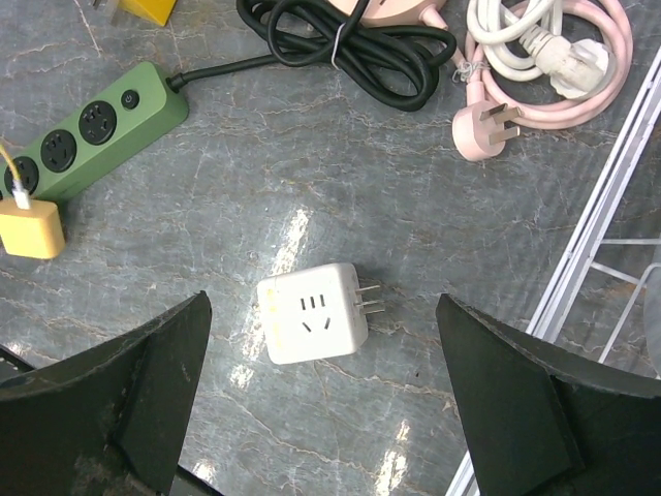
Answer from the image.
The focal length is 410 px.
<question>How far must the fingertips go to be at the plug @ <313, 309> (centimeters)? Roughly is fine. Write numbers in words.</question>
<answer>ten centimetres</answer>
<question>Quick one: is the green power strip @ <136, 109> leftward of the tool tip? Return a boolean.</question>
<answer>true</answer>
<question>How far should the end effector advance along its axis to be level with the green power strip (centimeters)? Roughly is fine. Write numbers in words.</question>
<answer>twenty-one centimetres</answer>
